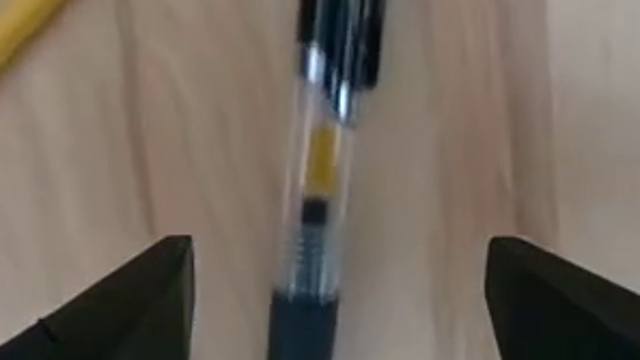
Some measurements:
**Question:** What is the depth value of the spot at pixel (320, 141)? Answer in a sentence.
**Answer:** The camera is 11.6 cm from the spot at pixel (320, 141).

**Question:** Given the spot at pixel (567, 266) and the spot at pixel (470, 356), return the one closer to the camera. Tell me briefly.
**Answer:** The spot at pixel (567, 266), I think.

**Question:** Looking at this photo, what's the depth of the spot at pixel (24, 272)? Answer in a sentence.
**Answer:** Its depth is about 13.0 cm.

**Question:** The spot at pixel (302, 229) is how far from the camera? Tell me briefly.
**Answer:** 11.9 cm from the camera.

